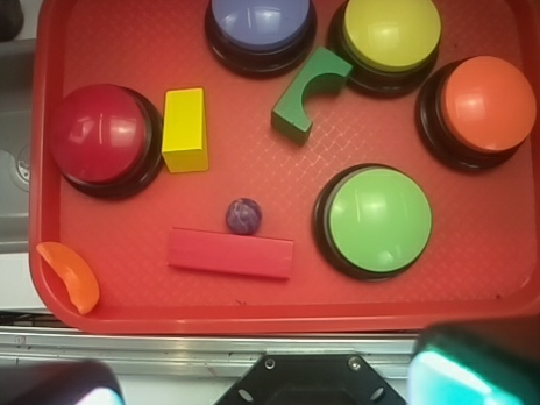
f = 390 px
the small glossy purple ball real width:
0.024 m.
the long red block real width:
0.028 m.
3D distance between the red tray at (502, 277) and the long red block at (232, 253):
0.210 m.
